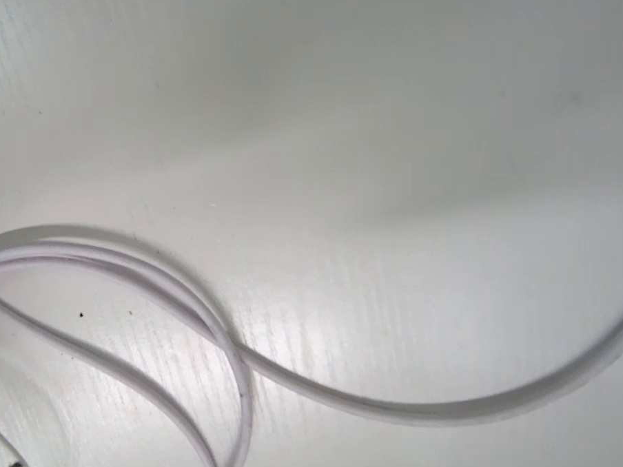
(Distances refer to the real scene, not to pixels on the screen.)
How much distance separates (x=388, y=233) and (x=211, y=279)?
6.0 centimetres

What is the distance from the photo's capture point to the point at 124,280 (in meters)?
0.156

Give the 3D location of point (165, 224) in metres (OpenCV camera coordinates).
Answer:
(-0.051, -0.003, 0.156)

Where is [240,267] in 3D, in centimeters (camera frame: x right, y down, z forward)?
(-2.6, 1.1, 16.2)

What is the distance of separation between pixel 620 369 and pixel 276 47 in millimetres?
144

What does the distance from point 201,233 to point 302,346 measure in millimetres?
52

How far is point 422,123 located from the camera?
0.511 feet

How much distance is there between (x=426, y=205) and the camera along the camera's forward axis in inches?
6.37

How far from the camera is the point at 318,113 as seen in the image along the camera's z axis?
15.2cm

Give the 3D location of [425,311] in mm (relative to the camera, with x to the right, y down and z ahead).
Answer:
(35, 24, 170)

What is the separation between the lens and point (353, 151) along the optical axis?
0.156 meters

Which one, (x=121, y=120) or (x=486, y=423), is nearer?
(x=121, y=120)

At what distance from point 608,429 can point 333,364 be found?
0.088 metres

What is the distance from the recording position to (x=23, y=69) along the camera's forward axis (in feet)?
0.459

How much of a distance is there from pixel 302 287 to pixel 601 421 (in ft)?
0.341

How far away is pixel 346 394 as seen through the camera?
0.577 feet

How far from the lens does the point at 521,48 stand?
15.4 centimetres

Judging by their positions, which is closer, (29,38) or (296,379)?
(29,38)

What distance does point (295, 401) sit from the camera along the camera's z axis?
176 millimetres

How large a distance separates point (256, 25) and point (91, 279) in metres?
0.100
